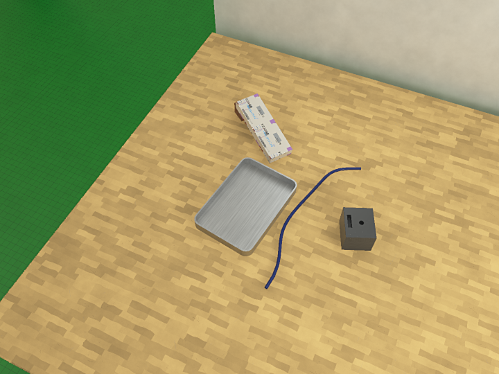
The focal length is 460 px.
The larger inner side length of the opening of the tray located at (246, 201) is 8 inches.
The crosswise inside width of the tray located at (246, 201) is 5 inches.
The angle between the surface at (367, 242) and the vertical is 0°.
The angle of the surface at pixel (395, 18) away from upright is 0°.
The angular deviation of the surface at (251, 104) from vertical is 78°.
